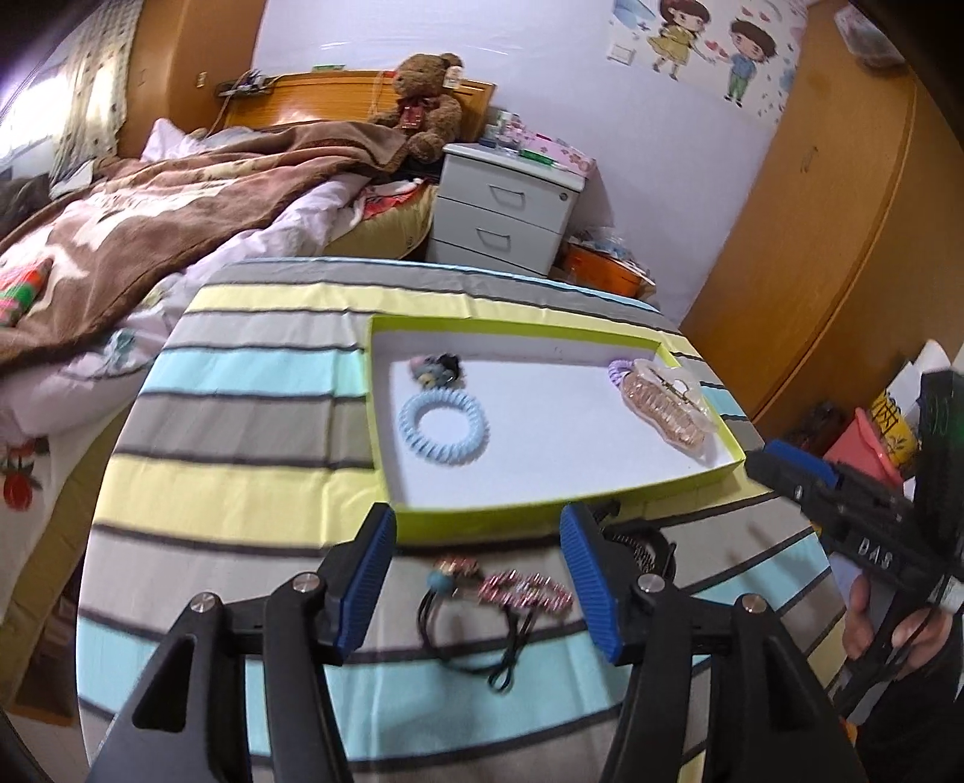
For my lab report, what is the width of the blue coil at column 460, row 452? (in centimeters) Somewhere near 5.3 cm.
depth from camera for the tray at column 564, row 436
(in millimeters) Maybe 249 mm.
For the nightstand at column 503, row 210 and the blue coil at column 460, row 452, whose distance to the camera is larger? The farther one is the nightstand.
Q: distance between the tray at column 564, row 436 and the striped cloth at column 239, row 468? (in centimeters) roughly 20.6 cm
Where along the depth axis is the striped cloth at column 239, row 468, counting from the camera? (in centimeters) 17.2 cm.
